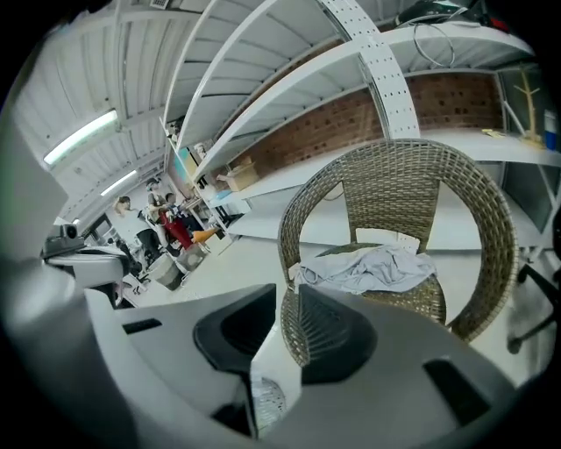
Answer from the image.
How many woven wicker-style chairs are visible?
One chair

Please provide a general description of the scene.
A woven chair with a pale cloth on its seat stands in front of large white shelves, with the gripper visible in the foreground. Behind the shelves is a surface with a brick pattern. Figures and assorted items can be seen in the background on the left, beneath bright ceiling lights.

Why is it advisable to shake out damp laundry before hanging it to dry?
Shaking it out loosens creases and helps the fabric dry more evenly.

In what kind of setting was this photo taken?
An indoor workshop or storage area

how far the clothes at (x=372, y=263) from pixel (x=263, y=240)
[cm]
131.2

